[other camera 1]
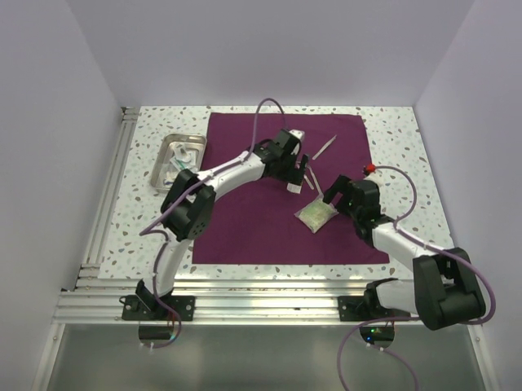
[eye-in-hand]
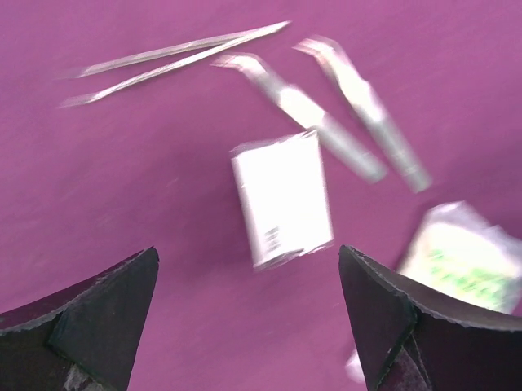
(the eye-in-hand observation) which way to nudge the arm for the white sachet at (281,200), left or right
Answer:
Right.
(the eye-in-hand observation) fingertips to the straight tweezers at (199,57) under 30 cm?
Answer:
Yep.
